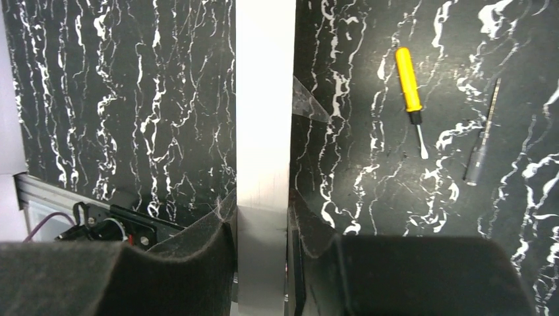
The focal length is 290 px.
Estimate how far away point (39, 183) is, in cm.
68.4
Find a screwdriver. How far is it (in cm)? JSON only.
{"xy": [404, 64], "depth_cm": 36.1}
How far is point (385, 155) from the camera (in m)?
0.41
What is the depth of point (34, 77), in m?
0.60
